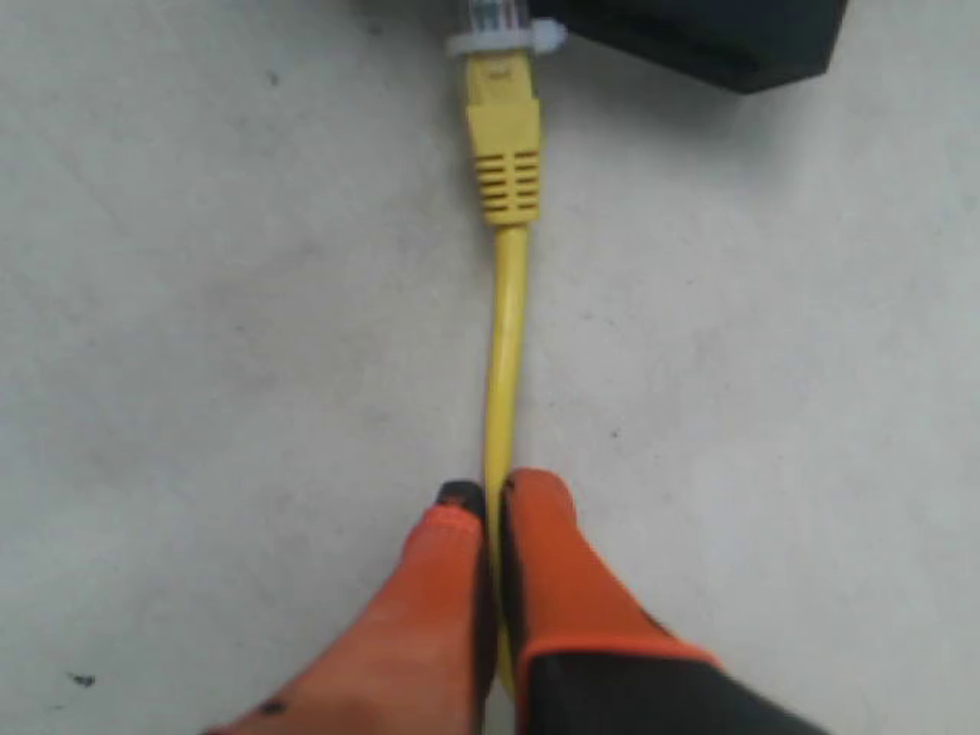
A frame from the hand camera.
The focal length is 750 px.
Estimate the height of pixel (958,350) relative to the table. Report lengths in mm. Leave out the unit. 0
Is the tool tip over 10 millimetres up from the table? yes
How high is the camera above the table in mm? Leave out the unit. 139
